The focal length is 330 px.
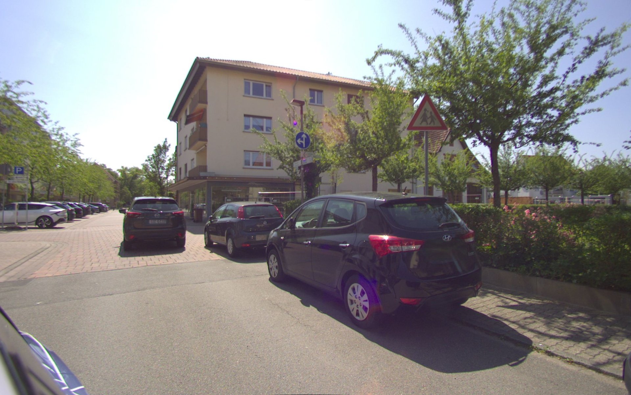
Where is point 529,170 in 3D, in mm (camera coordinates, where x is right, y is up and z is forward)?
(13545, 1584, 20255)

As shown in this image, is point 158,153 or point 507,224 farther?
point 158,153

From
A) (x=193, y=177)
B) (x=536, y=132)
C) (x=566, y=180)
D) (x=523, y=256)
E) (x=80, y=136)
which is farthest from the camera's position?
(x=80, y=136)

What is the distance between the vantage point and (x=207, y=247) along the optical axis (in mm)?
10930

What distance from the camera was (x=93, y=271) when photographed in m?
7.61

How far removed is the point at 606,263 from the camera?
4.63 metres

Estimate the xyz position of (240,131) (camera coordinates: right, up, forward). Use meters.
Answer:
(-5.57, 5.02, 26.12)

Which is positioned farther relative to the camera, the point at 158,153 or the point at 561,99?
the point at 158,153

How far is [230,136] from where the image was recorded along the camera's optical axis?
84.7ft

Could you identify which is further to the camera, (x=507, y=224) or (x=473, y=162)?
(x=473, y=162)

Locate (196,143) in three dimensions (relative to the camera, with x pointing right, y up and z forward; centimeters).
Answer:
(-881, 398, 2538)

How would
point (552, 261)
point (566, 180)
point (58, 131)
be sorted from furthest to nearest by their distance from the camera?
point (58, 131) > point (566, 180) > point (552, 261)

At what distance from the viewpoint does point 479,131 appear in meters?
6.02

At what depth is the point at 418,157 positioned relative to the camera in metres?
17.4

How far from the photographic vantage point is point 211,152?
25245 millimetres

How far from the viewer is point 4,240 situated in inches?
563

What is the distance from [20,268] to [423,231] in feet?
31.4

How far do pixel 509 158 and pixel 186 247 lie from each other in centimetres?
2027

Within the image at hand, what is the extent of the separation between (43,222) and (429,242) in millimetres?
23622

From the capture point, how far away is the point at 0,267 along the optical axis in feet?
26.5

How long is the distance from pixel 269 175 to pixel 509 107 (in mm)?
22024

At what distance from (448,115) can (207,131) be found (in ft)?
70.8

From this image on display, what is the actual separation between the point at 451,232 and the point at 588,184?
27.3 metres
